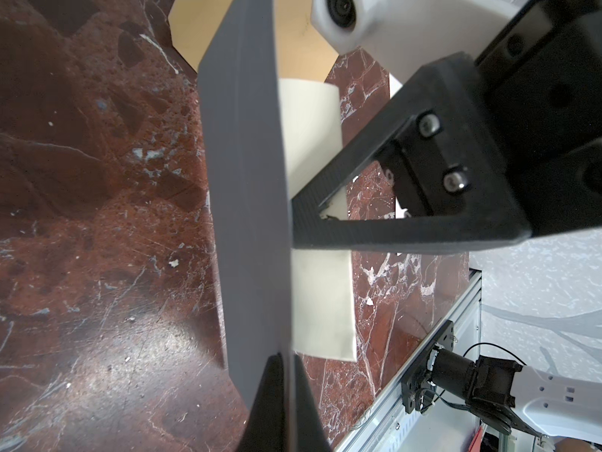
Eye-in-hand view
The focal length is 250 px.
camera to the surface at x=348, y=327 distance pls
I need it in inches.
Roughly 4.3in
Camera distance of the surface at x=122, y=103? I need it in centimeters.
Roughly 14.8cm
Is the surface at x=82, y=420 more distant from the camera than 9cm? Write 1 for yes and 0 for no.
1
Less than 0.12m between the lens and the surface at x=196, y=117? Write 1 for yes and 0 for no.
0
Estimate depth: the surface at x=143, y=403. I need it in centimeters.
Roughly 17.1cm
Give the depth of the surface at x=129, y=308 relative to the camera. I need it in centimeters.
Roughly 16.0cm
